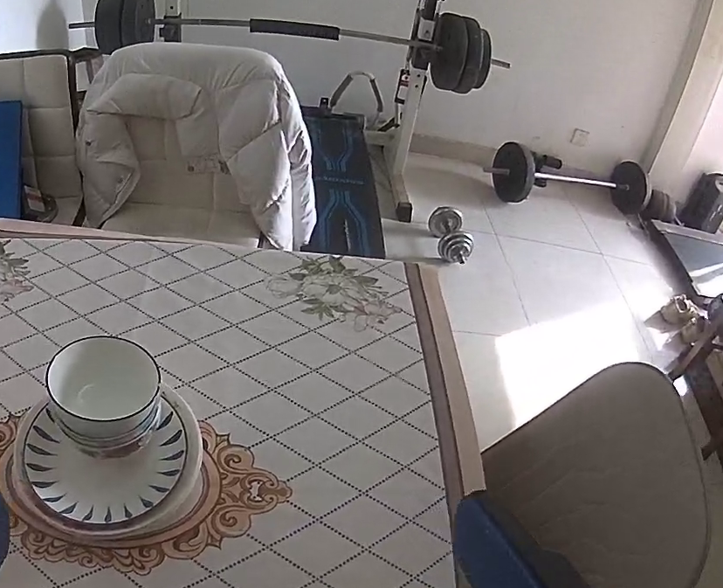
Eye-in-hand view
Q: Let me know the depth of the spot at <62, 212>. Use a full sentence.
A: The spot at <62, 212> lies at roughly 126.8 centimeters from the camera.
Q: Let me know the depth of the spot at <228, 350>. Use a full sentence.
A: The spot at <228, 350> lies at roughly 68.0 centimeters from the camera.
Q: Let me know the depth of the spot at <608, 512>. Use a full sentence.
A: The spot at <608, 512> lies at roughly 63.3 centimeters from the camera.
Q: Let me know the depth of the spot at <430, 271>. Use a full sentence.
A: The spot at <430, 271> lies at roughly 88.0 centimeters from the camera.
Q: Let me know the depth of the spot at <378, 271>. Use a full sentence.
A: The spot at <378, 271> lies at roughly 85.1 centimeters from the camera.
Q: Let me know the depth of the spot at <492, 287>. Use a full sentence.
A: The spot at <492, 287> lies at roughly 205.0 centimeters from the camera.
